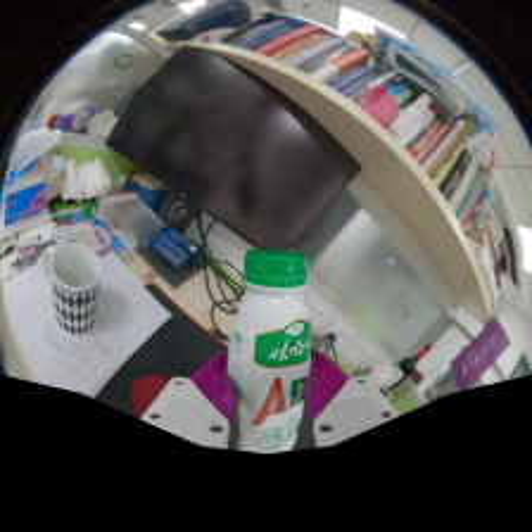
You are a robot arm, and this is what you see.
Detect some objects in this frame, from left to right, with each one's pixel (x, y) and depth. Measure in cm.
- blue snack package: [172, 245], 46.3 cm
- pink mesh object: [212, 378], 9.8 cm
- black computer monitor: [217, 134], 36.9 cm
- pink mesh object: [326, 378], 9.5 cm

